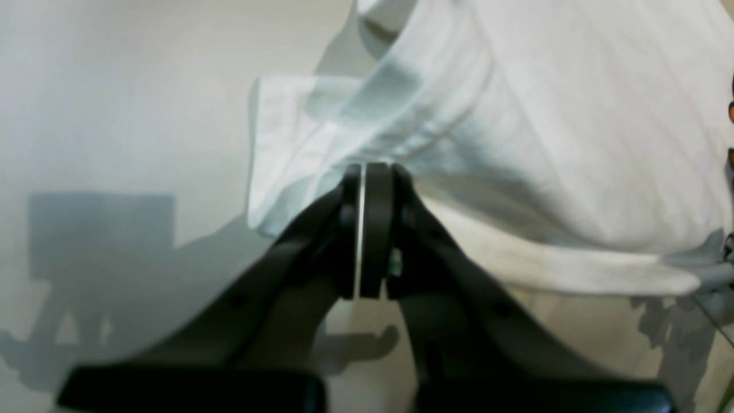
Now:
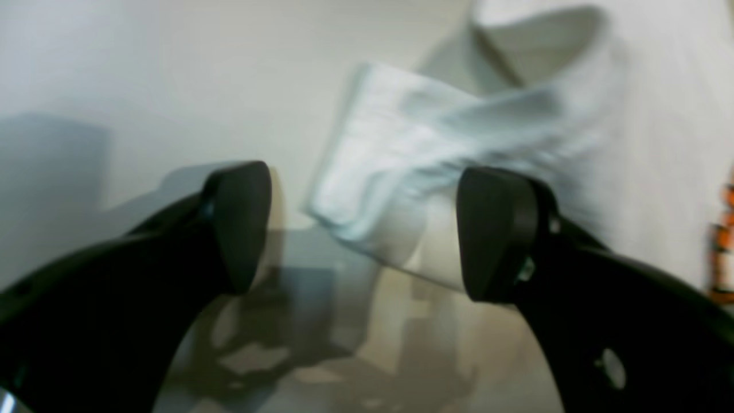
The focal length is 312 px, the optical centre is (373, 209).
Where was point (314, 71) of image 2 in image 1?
[215, 99]
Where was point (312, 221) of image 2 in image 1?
[249, 236]
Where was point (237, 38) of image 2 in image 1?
[139, 89]
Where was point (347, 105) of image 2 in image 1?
[254, 121]
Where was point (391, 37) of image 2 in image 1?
[281, 47]
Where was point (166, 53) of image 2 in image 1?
[84, 119]
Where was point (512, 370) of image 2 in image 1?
hidden
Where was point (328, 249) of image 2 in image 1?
hidden
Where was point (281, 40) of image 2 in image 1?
[178, 79]
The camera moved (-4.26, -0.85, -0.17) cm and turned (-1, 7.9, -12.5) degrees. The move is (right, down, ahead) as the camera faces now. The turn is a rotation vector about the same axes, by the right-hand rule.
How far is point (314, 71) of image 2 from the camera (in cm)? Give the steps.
Same point in image 1: (215, 99)
Lens distortion: small
Corrected for the turn = (215, 99) rotated by (1, -7.9, 12.5) degrees = (187, 44)
Shift in x = 187 - 314 = -127 px
Pixels from centre = 187 - 373 = -186 px
Depth = (focal length * move right - pixels from centre * move ahead) / shift = (312 * (-4.26) - (-186) * (-0.17)) / (-127) = (-1329.12 - 31.62) / (-127) = -1360.74 / (-127) = 10.7 cm
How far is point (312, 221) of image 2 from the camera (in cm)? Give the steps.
Same point in image 1: (249, 236)
Lens distortion: small
Corrected for the turn = (249, 236) rotated by (1, -7.9, 12.5) degrees = (194, 198)
Shift in x = 194 - 312 = -118 px
Pixels from centre = 194 - 373 = -179 px
Depth = (focal length * move right - pixels from centre * move ahead) / shift = (312 * (-4.26) - (-179) * (-0.17)) / (-118) = (-1329.12 - 30.43) / (-118) = -1359.55 / (-118) = 11.5 cm
